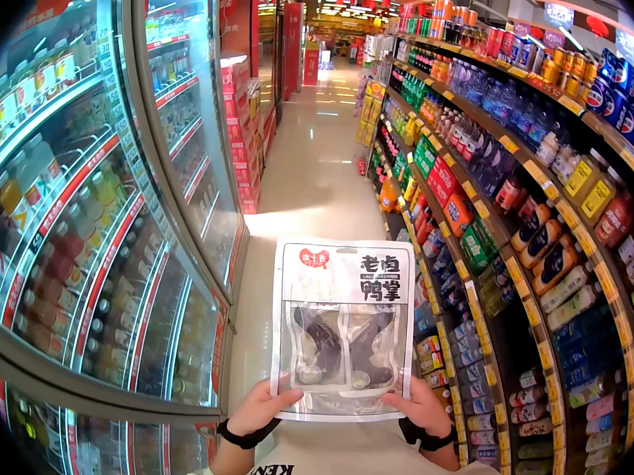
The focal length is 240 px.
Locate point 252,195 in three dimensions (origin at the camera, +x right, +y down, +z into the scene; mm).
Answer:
(-548, -353, 1976)

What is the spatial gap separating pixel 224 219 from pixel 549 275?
5.900 feet

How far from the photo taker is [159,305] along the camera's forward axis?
2.710 feet

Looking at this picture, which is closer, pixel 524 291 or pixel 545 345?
pixel 545 345

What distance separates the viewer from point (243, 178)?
1.79m

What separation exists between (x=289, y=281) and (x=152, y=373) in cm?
88.1

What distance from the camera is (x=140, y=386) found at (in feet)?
1.87

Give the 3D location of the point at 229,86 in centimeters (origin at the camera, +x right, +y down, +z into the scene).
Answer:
(-54.1, -90.9, 119.2)

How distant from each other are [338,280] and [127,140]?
635mm

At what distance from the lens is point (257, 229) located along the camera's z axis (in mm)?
1944

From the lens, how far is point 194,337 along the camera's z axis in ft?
3.75

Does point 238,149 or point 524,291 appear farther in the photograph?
point 238,149

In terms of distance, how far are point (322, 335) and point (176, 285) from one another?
3.283 ft

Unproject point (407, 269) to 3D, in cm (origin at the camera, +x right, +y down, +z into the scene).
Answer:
(12.8, 4.6, 32.4)

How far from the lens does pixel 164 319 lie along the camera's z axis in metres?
0.86

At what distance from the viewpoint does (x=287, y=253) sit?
0.33 meters

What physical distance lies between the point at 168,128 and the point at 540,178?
54.24 inches

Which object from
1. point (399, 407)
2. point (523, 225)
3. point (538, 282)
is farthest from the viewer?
point (523, 225)

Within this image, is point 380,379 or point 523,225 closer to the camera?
point 380,379

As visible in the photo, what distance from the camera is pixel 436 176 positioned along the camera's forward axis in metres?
1.16

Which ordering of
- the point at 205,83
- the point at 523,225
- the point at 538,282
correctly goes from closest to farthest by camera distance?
the point at 538,282, the point at 523,225, the point at 205,83

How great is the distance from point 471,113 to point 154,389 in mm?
1744

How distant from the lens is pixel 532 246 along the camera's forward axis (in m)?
0.53
